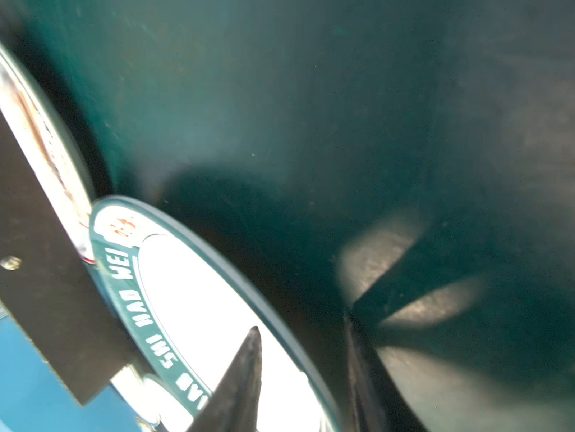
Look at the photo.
proximity winner the spot at (x=470, y=327) vs the spot at (x=337, y=319): the spot at (x=470, y=327)
proximity winner the spot at (x=60, y=189) vs the spot at (x=21, y=385): the spot at (x=60, y=189)
proximity winner the spot at (x=500, y=20) vs the spot at (x=104, y=374): the spot at (x=500, y=20)
the spot at (x=96, y=93) distance to camera: 0.126 meters
the spot at (x=500, y=20) → the spot at (x=470, y=327) length: 0.069 meters
